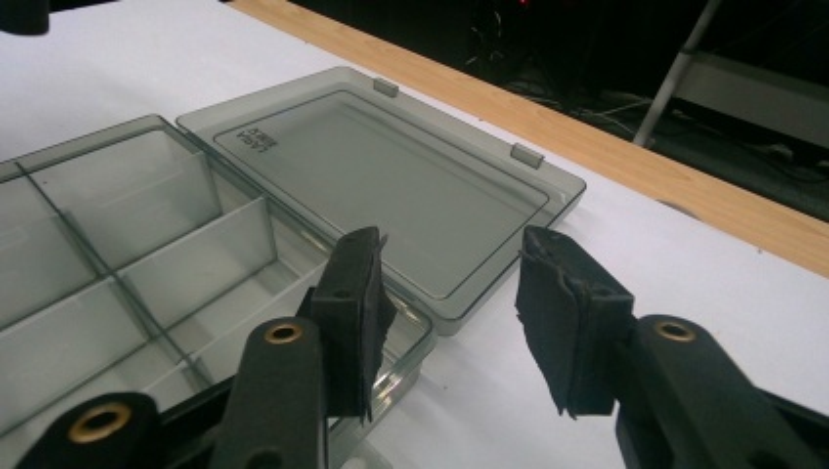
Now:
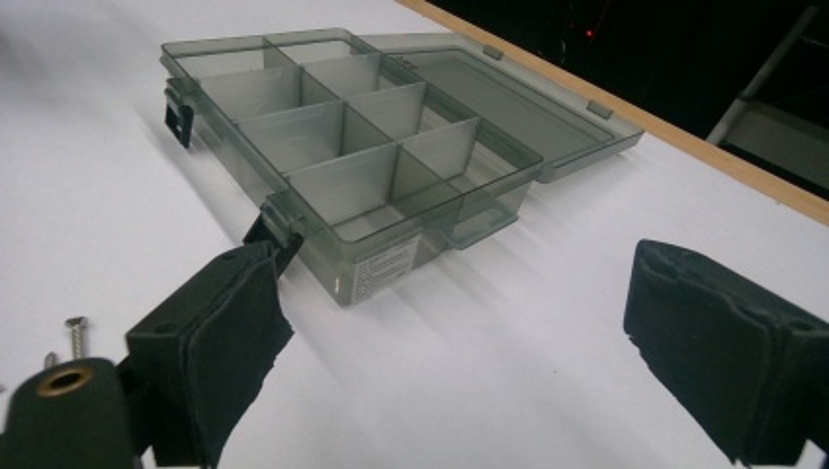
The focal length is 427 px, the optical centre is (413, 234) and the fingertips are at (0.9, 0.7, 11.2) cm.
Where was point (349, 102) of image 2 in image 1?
[124, 277]
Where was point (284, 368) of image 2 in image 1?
out of view
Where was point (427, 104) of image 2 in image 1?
[278, 220]
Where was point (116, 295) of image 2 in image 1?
out of view
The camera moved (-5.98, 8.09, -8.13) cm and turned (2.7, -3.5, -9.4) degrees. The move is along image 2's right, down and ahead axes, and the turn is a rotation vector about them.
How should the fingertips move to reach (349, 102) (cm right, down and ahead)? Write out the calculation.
In image 1: (124, 277)
Lens distortion: small
Corrected for the turn = (124, 277) rotated by (-2.7, 3.5, 9.4) degrees = (155, 251)
Parallax in x = 155 − 349 = -194 px
Pixels from centre = 155 − 413 = -258 px
Depth = (focal length × move right − pixels from centre × move ahead) / parallax = (427 × (-5.98) − (-258) × (-8.13)) / (-194) = (-2553.46 − 2097.54) / (-194) = -4651 / (-194) = 24.0 cm
Right of the camera = (x − centre x) × depth / focal length = (349 − 413) × 24.0 / 427 = -3.6 cm
Down from the camera = (y − centre y) × depth / focal length = (102 − 234) × 24.0 / 427 = -7.4 cm
Offset = (right, down, depth) − fingertips = (-3.6, -7.4, 24.0) − (0.9, 0.7, 11.2) = (-4.5, -8.1, 12.8) cm
If I closed now, would that point be between the fingertips? no
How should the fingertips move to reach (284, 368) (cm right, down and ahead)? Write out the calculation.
In image 1: out of view, so can't triangulate
Estimated depth ≈ 16.5 cm
Right of the camera = (x − centre x) × depth / focal length = (284 − 413) × 16.5 / 427 = -5.0 cm
Down from the camera = (y − centre y) × depth / focal length = (368 − 234) × 16.5 / 427 = 5.2 cm
Offset = (right, down, depth) − fingertips = (-5.0, 5.2, 16.5) − (0.9, 0.7, 11.2) = (-5.9, 4.5, 5.3) cm
If I closed now, would that point be between the fingertips? no
